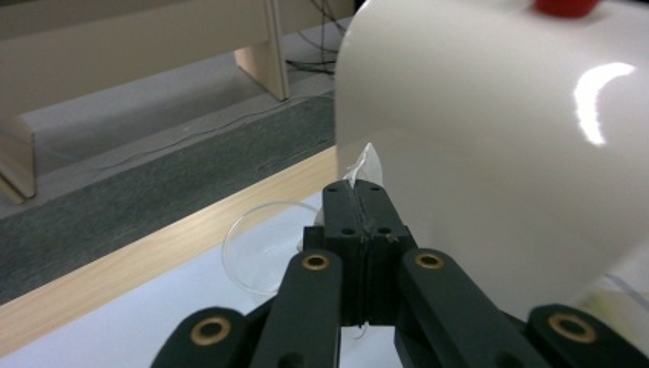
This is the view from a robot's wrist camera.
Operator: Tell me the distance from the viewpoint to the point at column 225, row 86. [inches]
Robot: I'd estimate 73.1 in.
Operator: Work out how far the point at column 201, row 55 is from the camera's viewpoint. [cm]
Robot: The depth is 139.2 cm.
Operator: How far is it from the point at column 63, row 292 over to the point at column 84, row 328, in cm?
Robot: Around 7.2 cm, point to point.
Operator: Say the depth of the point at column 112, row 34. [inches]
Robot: Somewhere near 46.5 in.
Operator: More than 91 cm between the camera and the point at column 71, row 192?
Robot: yes
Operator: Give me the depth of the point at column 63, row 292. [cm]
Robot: It's about 31.2 cm away.
